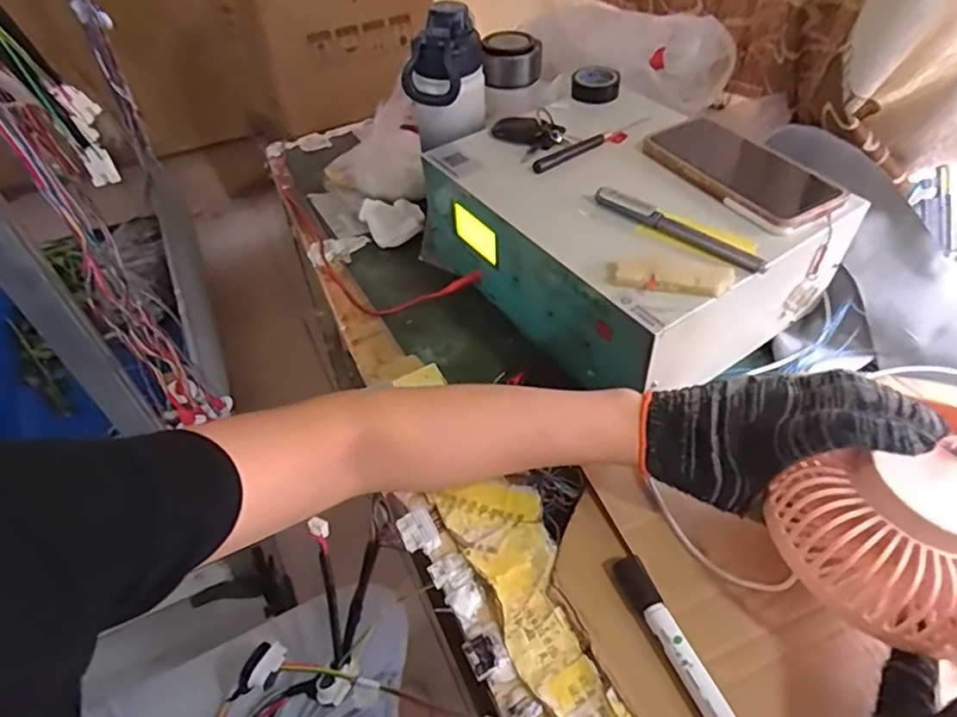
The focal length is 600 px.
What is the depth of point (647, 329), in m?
0.509
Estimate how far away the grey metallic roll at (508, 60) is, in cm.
64.5
